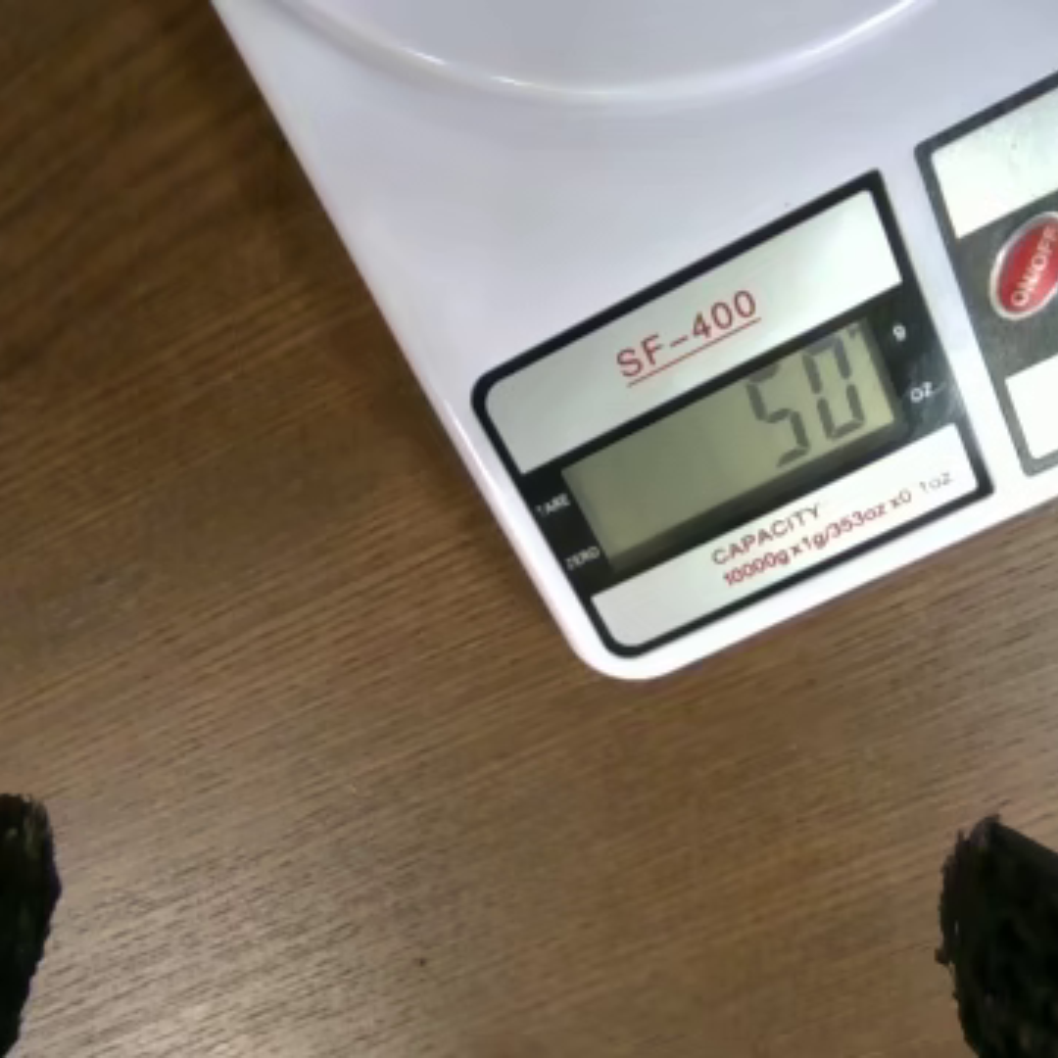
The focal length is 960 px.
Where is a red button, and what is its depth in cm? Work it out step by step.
Pixel: (1038, 248)
Edges: (1012, 317), (1053, 214)
Size in pixels = √((1053 - 1012)² + (317 - 214)²) = 111 px
True size ≈ 1.6 cm
Distance = focal length · true size / size in pixels = 960 · 1.6 / 111 = 13.8 cm
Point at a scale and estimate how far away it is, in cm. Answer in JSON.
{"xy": [830, 265], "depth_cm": 14.2}
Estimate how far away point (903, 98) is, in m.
0.133
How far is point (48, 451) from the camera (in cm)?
17.8
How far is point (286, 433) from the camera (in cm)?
17.5
